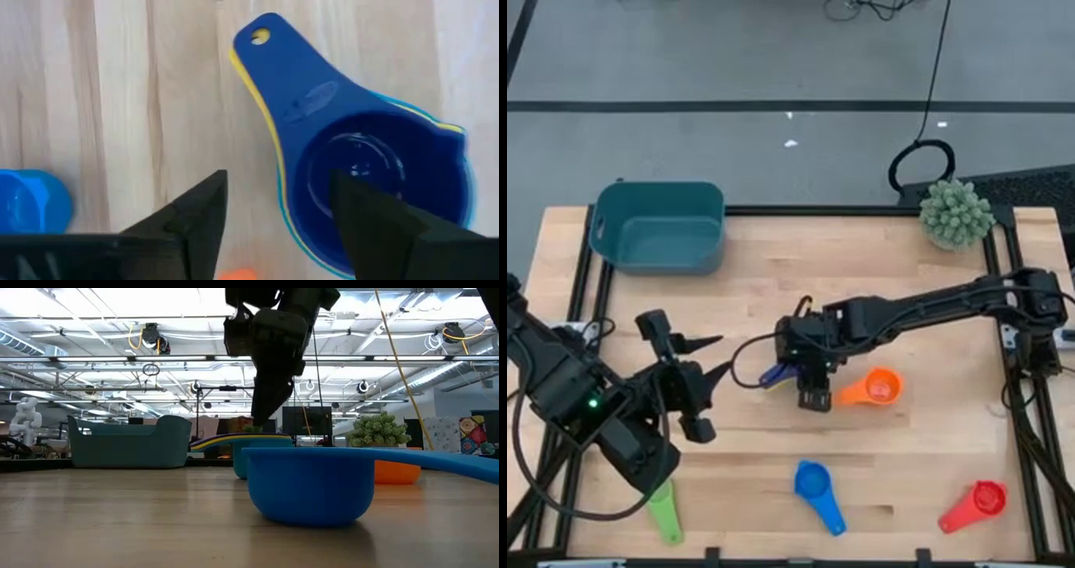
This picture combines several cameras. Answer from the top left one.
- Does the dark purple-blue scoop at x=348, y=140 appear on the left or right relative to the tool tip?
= right
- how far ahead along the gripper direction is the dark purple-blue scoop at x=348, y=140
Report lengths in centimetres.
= 3.9
